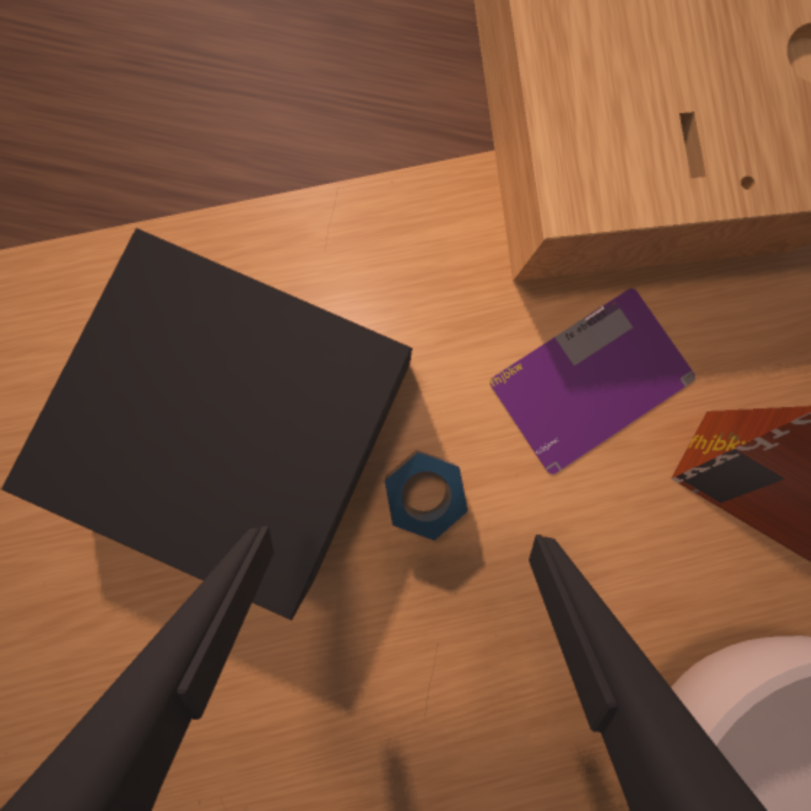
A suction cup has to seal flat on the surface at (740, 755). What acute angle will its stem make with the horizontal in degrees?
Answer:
90
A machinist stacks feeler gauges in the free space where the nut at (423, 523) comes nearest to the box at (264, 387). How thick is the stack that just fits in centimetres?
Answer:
1.1
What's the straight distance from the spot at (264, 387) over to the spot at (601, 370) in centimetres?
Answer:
15.1
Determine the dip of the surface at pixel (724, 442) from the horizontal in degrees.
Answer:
90
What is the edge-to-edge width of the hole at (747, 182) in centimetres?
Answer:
0.6
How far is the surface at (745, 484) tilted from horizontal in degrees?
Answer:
50
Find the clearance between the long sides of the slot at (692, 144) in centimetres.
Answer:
0.6
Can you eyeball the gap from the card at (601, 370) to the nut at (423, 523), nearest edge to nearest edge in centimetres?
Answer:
3.5
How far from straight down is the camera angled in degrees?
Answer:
4
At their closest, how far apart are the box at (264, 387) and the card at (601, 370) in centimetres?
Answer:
3.9
